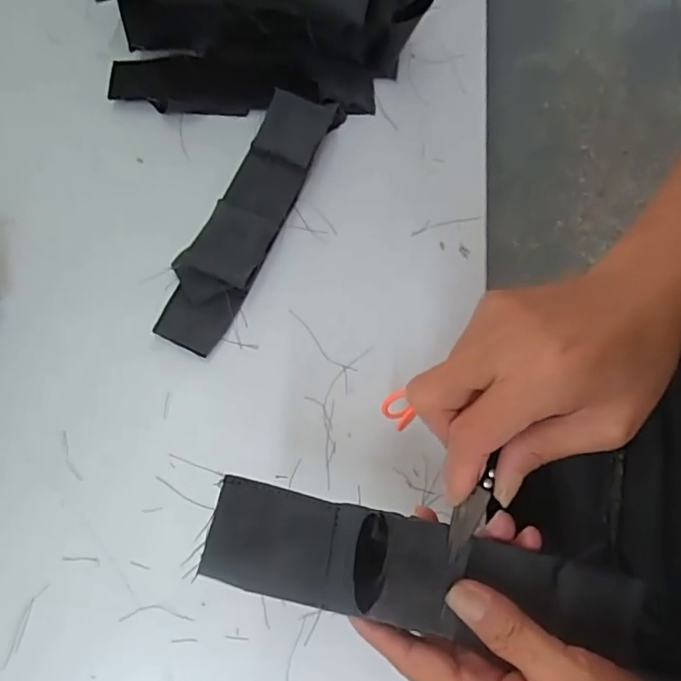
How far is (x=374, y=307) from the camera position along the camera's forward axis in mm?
385

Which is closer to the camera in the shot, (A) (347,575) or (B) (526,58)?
(A) (347,575)

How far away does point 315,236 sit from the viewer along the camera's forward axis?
1.320 ft

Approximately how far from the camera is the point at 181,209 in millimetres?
406

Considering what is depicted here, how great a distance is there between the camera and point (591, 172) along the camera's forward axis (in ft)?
4.58

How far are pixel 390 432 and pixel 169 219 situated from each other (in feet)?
0.72

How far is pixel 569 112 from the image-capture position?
4.650 ft

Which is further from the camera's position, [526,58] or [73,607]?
[526,58]

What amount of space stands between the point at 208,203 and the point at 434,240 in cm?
16.8

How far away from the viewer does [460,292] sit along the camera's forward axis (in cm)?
39.4

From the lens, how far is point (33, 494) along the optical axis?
0.32 meters

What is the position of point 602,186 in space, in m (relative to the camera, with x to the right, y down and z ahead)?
(0.619, -0.359, 1.393)

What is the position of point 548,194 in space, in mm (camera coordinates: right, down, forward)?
(484, -334, 1358)

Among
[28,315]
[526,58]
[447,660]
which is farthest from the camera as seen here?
[526,58]

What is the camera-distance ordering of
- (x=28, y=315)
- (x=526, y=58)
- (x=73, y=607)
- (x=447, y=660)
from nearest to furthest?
(x=447, y=660) < (x=73, y=607) < (x=28, y=315) < (x=526, y=58)

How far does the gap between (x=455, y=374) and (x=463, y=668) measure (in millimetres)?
118

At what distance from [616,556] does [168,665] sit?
26.3 cm

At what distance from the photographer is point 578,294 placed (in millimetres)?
229

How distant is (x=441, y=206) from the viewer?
422 millimetres

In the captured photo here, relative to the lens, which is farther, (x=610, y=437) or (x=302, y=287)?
(x=302, y=287)

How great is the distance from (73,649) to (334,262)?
297 mm

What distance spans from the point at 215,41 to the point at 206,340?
0.761 feet

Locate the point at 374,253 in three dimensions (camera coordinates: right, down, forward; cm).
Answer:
(2.4, -6.1, 40.4)
